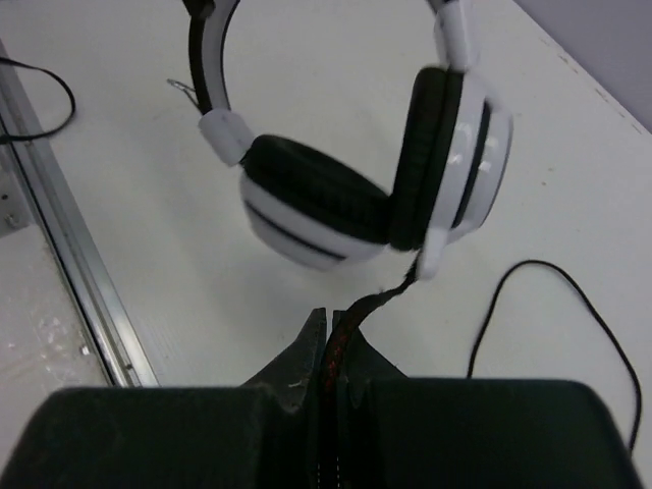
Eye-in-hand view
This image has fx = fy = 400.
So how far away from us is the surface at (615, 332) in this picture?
Around 442 millimeters.
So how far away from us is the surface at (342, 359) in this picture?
Around 92 millimeters.
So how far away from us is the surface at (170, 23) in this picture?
Around 532 millimeters.
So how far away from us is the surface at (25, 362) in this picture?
Around 351 millimeters.
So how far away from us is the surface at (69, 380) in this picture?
Around 350 millimeters.
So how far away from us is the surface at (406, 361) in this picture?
Around 401 millimeters.
